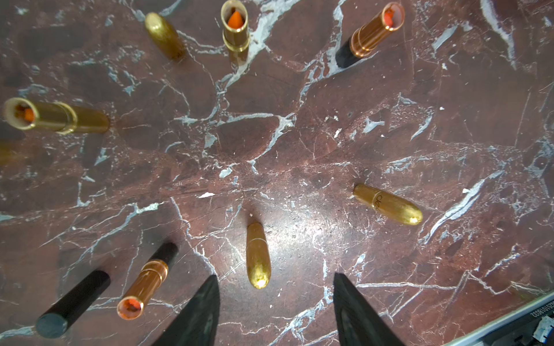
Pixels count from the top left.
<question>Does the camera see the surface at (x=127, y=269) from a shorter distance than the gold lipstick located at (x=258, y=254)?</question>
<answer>No.</answer>
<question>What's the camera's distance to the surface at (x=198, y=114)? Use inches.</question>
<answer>7.0 inches.</answer>
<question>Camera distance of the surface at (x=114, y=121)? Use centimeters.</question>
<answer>16.8 centimeters.</answer>
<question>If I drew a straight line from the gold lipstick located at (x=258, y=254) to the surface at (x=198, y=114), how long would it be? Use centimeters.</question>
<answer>12.6 centimeters.</answer>
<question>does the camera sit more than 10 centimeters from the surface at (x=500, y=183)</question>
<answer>Yes.</answer>
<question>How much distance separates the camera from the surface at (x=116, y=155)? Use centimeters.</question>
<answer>17.2 centimeters.</answer>
